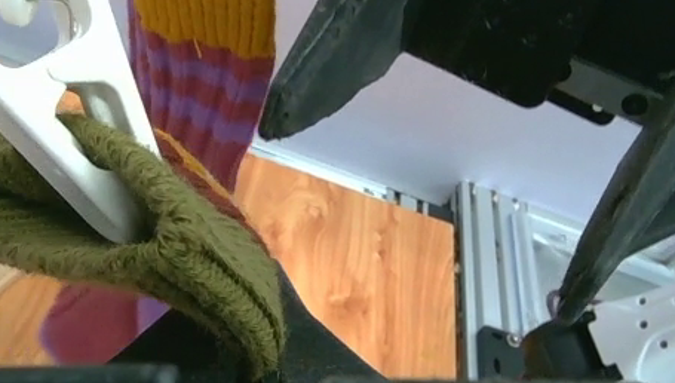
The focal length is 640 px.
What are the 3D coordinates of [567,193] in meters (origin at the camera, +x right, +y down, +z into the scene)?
(0.279, 0.003, 0.832)

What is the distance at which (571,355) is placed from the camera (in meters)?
0.513

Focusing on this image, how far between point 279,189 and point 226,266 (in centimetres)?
62.3

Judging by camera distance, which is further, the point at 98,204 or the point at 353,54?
the point at 353,54

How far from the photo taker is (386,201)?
79.3cm

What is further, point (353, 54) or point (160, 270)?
point (353, 54)

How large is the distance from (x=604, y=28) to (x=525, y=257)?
64.2 cm

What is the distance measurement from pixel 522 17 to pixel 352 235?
53.9 cm

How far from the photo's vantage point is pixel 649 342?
48.0cm

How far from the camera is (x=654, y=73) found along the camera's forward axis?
0.167 metres

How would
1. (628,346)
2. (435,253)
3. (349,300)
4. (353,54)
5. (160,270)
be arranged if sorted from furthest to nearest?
(435,253) → (349,300) → (628,346) → (353,54) → (160,270)

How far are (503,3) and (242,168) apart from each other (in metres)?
0.554

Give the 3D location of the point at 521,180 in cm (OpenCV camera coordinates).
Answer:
(22.3, -1.4, 82.6)

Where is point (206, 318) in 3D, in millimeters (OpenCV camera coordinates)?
(-17, 16, 81)

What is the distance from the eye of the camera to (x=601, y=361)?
0.503 metres

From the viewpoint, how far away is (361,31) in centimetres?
13.2

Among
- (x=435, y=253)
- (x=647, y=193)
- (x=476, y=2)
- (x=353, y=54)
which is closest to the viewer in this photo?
(x=647, y=193)

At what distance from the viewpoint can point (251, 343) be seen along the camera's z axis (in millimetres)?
83

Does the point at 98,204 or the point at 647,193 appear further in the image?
the point at 647,193

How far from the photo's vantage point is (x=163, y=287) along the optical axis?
8.0 centimetres

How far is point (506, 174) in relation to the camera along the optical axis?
824 mm

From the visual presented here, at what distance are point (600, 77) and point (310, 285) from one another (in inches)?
19.14
